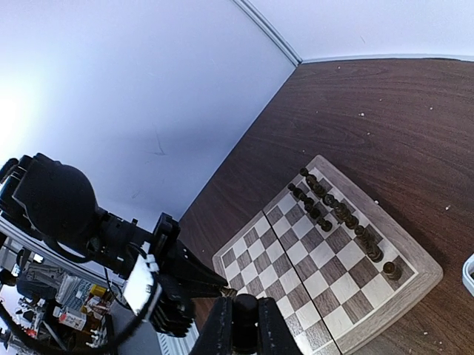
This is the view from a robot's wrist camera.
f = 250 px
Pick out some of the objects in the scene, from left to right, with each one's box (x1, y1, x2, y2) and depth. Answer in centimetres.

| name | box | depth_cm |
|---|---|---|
| white container | [59, 307, 87, 331] | 66.3 |
| wooden chessboard | [213, 156, 443, 355] | 27.0 |

